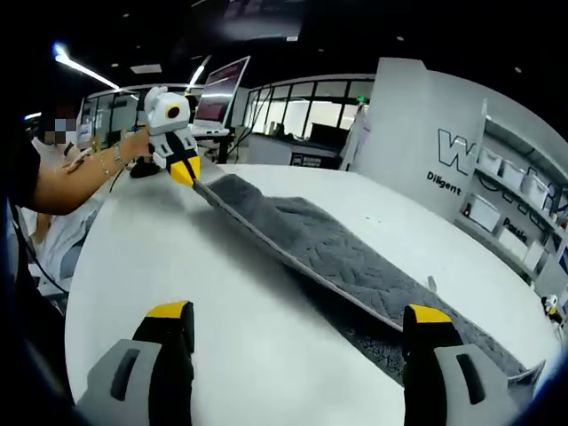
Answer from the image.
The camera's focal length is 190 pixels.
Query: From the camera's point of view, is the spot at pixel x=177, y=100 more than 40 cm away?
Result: no
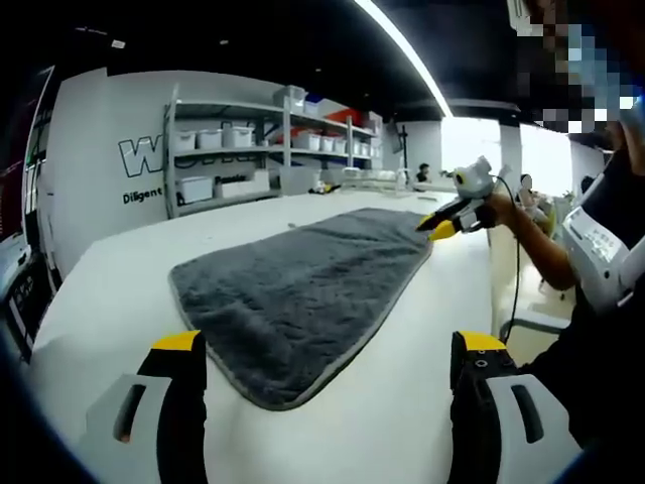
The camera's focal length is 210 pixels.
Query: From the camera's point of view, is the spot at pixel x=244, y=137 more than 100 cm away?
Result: yes
